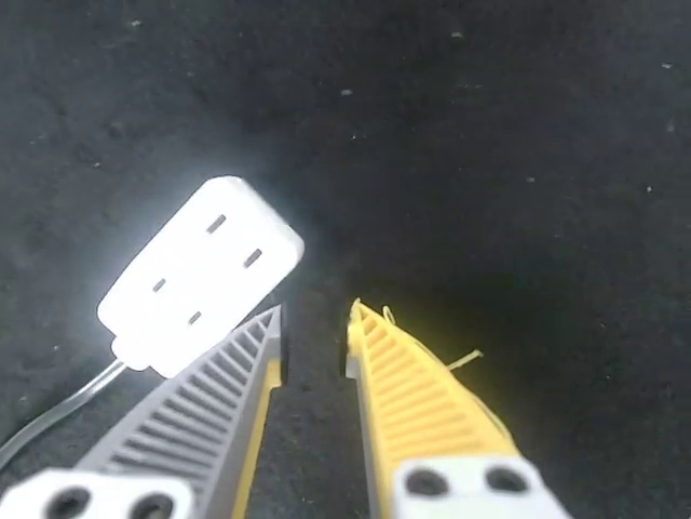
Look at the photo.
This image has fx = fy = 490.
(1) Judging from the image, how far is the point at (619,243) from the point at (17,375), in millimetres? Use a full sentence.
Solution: The direct distance between the point at (619,243) and the point at (17,375) works out to 183 millimetres.
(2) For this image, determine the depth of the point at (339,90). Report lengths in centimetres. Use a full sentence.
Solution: The point at (339,90) lies at roughly 14 centimetres from the camera.
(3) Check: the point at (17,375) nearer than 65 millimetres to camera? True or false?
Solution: false
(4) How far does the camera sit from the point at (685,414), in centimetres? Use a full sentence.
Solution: From the viewpoint of this photo, the point at (685,414) is 14 centimetres away.
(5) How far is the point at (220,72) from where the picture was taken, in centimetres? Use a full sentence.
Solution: The distance from the camera to the point at (220,72) is 14 centimetres.
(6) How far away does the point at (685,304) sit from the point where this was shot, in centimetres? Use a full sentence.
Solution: Looking through the camera, the point at (685,304) is about 14 centimetres away.
